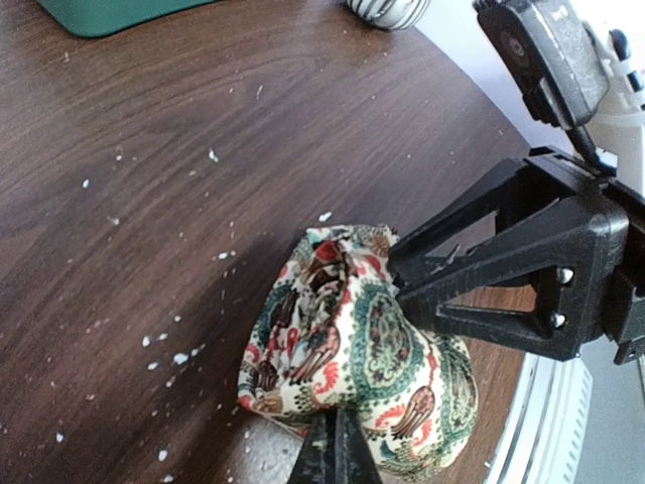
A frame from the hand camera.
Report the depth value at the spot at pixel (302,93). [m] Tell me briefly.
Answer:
The spot at pixel (302,93) sits about 0.218 m away.
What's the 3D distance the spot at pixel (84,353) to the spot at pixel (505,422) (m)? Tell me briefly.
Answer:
approx 0.242 m
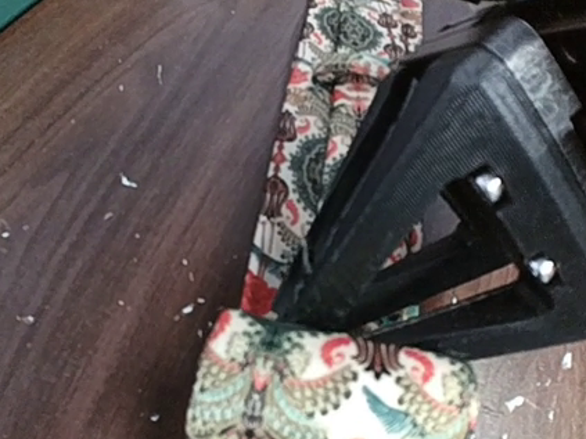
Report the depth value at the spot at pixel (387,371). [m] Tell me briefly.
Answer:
The spot at pixel (387,371) sits about 0.085 m away.
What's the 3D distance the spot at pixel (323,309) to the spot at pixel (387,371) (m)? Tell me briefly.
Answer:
approx 0.019 m
